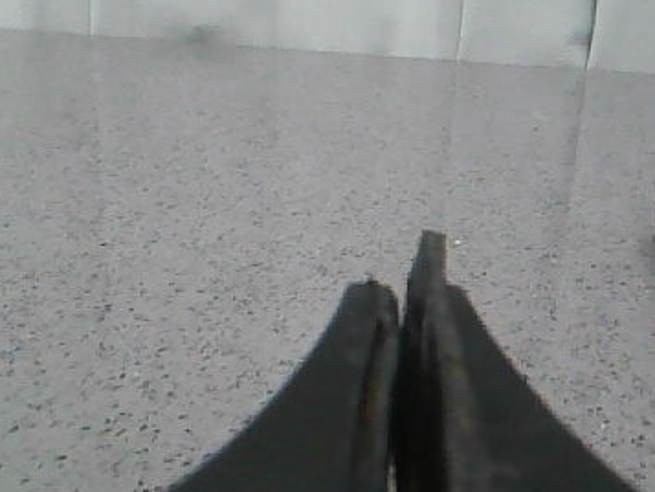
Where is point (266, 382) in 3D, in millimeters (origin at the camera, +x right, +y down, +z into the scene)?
(-20, 45, 313)

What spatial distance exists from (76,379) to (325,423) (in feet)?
0.80

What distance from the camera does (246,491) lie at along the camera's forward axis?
73 mm

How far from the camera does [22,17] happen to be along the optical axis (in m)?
0.80

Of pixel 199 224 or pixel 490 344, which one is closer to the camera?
pixel 490 344

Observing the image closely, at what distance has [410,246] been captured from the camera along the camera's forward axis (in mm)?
416

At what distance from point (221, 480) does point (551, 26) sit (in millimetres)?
749

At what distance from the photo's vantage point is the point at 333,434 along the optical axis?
8.2 cm

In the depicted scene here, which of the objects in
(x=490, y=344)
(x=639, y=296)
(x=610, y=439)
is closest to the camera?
(x=490, y=344)

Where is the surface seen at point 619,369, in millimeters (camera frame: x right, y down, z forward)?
(105, 45, 324)

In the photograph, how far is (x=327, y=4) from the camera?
0.77 m

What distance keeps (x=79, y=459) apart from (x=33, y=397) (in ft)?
0.12

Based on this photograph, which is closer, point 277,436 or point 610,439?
point 277,436

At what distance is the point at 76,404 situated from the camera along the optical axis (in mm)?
301

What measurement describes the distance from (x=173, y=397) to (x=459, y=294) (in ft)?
0.67

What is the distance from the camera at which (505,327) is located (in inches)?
13.77

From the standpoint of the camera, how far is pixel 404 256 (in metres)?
0.41

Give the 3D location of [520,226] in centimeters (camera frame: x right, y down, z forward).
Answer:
(9.5, -0.9, 44.2)

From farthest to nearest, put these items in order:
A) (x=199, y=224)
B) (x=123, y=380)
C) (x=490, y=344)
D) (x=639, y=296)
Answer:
(x=199, y=224) > (x=639, y=296) > (x=123, y=380) > (x=490, y=344)

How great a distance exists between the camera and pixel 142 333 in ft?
1.12

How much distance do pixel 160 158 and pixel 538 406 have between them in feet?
1.47

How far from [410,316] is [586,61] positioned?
0.71 meters

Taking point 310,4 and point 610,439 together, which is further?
point 310,4
